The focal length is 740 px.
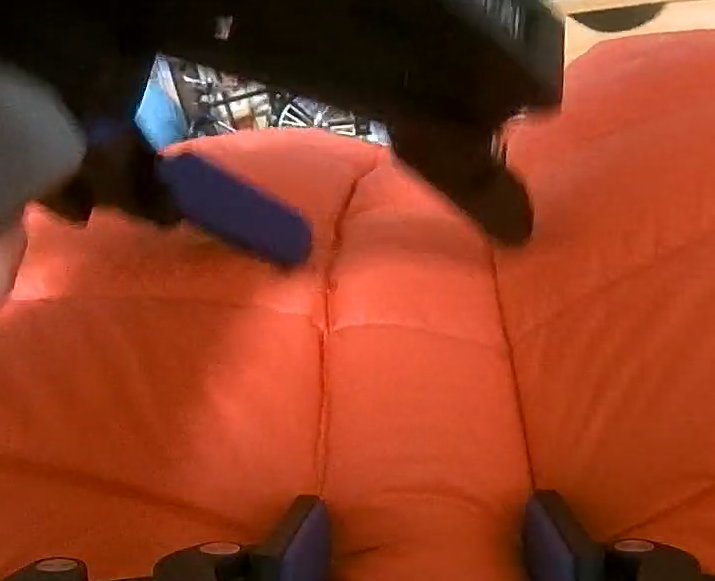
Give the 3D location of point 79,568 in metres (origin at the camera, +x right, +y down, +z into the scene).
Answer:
(-0.037, 0.035, 0.088)

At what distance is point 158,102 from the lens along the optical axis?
56.1 cm

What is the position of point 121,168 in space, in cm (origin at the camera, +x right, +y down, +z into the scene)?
(-5.7, -3.0, 17.3)

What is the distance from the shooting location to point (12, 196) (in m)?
0.109

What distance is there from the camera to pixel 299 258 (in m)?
0.206

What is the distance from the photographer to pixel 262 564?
0.320 feet

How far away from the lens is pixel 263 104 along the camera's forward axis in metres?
0.600

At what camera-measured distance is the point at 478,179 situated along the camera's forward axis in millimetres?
155

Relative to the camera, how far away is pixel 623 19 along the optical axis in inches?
19.88

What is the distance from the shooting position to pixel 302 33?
4.35 inches

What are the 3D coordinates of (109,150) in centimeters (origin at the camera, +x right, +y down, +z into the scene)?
(-5.9, -3.3, 16.8)

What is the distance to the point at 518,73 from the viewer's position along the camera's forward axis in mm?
120
